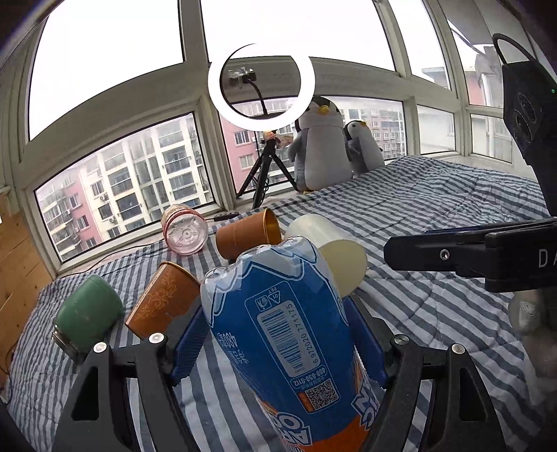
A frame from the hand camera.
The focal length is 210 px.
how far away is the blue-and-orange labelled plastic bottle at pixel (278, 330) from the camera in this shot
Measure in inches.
2.9 inches

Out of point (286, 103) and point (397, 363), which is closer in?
point (397, 363)

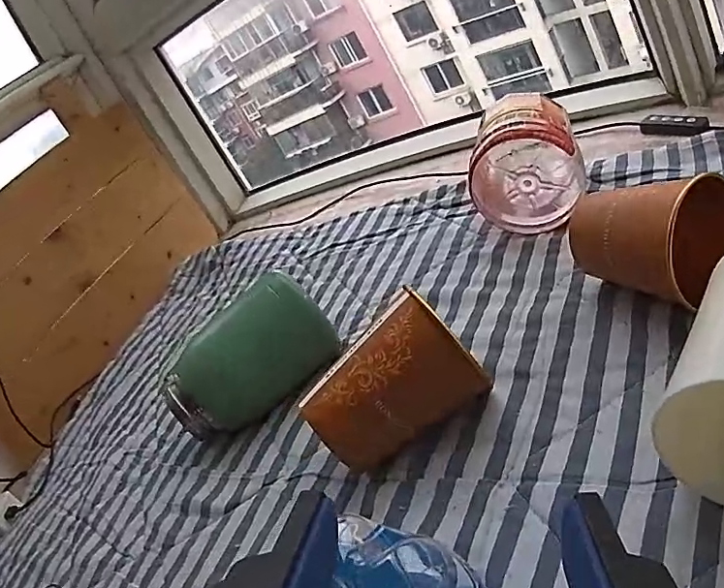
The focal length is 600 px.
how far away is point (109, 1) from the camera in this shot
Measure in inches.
28.9 inches

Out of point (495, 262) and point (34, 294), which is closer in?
point (495, 262)

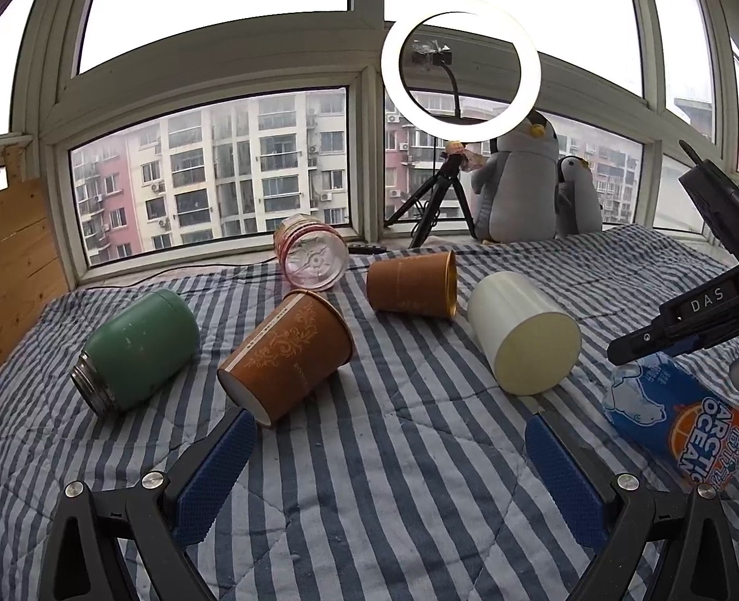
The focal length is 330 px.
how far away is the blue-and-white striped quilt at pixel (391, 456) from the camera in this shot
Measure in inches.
7.3 inches

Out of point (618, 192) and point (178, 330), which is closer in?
point (178, 330)

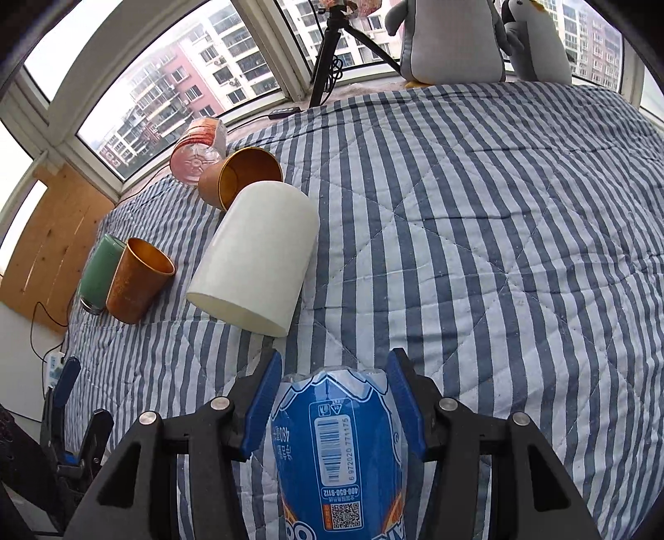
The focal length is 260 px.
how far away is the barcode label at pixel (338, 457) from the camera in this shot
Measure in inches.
3.2 inches

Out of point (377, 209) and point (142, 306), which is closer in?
point (377, 209)

